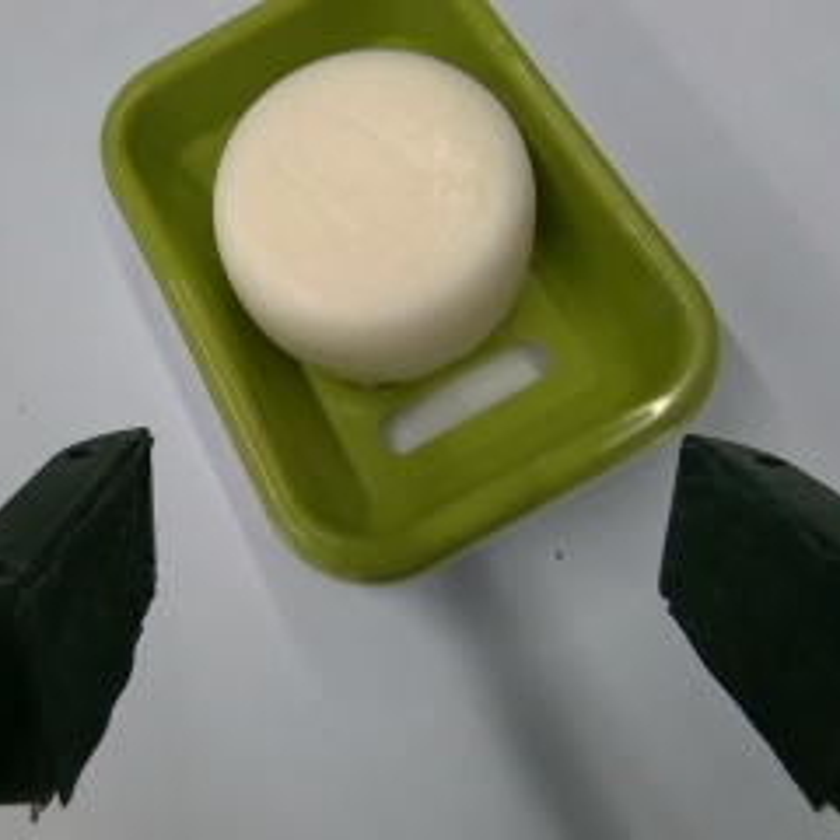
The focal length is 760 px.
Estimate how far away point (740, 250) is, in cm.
17.7
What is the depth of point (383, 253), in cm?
14.2
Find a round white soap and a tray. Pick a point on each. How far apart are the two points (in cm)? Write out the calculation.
Round white soap: pixel (376, 194), depth ≈ 14.5 cm
Tray: pixel (327, 491), depth ≈ 15.8 cm
Gap across the image ≈ 5.9 cm
Depth gap = 15.8 - 14.5 = 1.3 cm
Total distance = √(gap across the image² + depth gap²) = √(5.9² + 1.3²) = 6.0 cm
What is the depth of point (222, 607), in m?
0.176
